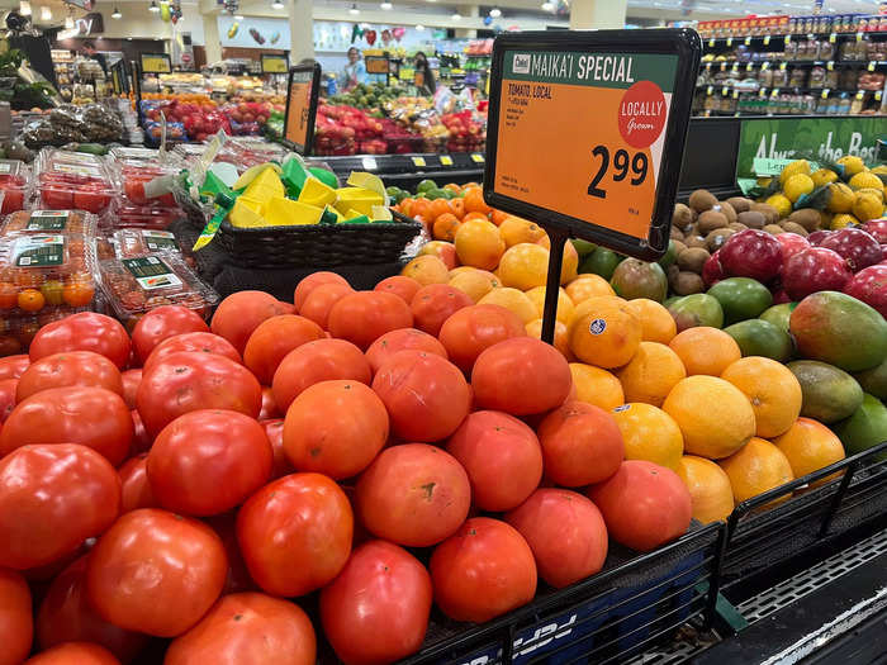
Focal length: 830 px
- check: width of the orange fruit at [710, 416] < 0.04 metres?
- Nope
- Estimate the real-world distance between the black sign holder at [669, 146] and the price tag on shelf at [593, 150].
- That's roughly 0.077 metres.
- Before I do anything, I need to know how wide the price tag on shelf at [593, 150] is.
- Probably around 0.167 metres.
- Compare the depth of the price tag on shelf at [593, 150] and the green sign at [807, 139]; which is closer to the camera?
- That's the price tag on shelf.
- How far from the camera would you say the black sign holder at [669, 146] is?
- 0.603 metres, roughly.
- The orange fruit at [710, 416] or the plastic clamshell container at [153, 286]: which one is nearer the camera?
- the orange fruit
